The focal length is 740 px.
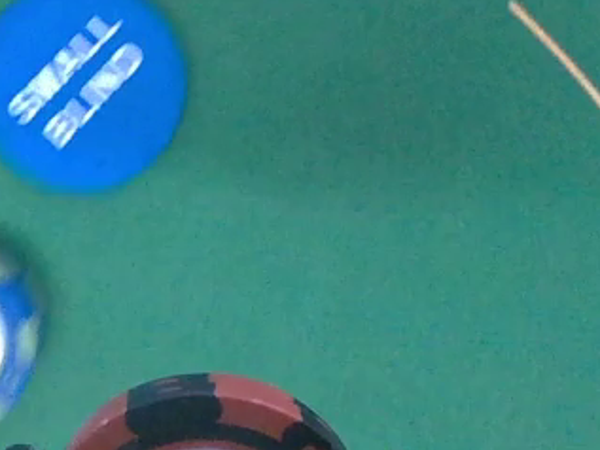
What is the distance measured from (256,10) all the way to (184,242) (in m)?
0.058

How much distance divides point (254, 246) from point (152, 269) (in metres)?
0.024

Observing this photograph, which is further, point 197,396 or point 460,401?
point 460,401

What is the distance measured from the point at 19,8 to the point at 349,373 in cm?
11.4

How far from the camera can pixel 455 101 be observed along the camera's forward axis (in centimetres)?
18.4

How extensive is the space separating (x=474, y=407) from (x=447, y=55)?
0.278 ft

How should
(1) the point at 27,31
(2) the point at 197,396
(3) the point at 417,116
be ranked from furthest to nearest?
(3) the point at 417,116
(1) the point at 27,31
(2) the point at 197,396

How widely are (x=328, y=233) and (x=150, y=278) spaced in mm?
43

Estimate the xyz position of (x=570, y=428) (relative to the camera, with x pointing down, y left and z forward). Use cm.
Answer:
(4.9, -6.5, 18.7)

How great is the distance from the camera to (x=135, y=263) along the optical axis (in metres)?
0.169

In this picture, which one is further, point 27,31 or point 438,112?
point 438,112

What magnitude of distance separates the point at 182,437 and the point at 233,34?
0.115 metres

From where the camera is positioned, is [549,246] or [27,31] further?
[549,246]

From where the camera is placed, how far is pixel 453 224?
184 millimetres

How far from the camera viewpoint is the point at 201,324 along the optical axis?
0.172 meters

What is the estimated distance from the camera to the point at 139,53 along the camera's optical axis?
0.167m

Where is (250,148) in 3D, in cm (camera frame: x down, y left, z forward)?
(-1.8, 1.2, 17.5)

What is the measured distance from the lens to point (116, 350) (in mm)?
168

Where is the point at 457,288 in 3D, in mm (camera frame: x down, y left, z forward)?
(15, -37, 183)

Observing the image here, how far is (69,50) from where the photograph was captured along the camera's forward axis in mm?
164

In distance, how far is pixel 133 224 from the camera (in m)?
0.169

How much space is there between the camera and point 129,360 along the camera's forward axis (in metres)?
0.168

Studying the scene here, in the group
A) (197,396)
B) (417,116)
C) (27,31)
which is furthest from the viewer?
(417,116)
